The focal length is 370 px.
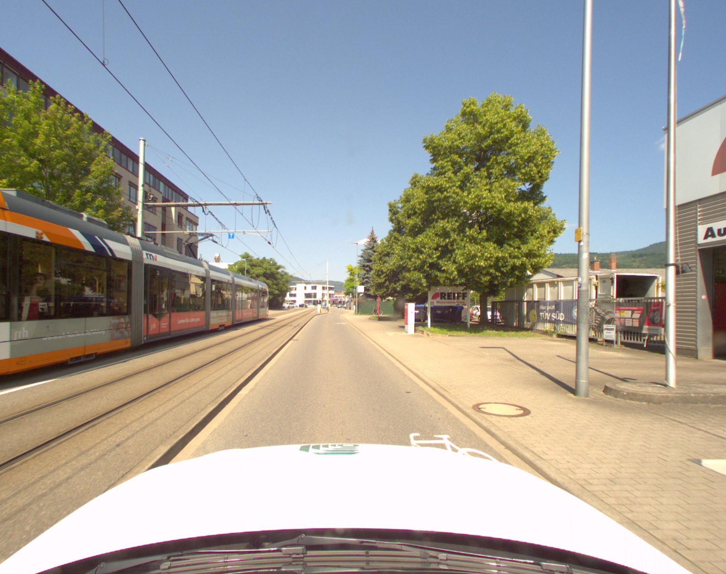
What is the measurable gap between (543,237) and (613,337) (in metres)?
7.04

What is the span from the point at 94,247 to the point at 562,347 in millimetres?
14204

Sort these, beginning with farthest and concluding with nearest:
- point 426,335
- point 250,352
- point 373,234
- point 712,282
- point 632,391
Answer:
point 373,234 → point 426,335 → point 712,282 → point 250,352 → point 632,391

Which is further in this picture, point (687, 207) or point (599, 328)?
point (599, 328)

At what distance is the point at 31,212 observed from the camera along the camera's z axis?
6220 millimetres

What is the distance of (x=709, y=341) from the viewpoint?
10965mm

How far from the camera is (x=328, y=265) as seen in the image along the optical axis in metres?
72.5

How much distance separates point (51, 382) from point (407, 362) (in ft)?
24.4

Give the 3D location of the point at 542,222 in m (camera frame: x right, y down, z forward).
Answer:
(8.96, -3.20, 19.94)

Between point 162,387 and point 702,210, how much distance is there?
13892 millimetres

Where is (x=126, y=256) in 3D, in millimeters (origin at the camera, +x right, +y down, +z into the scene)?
(-6293, -802, 9171)

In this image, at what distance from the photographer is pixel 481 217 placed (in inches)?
760

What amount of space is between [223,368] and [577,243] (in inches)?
271

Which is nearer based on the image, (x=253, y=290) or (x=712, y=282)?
(x=712, y=282)

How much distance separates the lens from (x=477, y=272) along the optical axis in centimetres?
1639

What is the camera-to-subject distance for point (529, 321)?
19.5 m

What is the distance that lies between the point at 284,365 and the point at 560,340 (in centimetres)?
1190

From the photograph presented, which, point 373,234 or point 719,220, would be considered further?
point 373,234

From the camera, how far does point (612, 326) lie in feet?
45.2

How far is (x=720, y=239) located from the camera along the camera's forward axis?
34.6 feet

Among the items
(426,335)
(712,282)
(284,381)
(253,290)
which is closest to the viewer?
(284,381)

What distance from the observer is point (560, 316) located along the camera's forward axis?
17.1m

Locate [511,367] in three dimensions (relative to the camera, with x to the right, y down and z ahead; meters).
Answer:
(3.37, 1.85, 8.82)
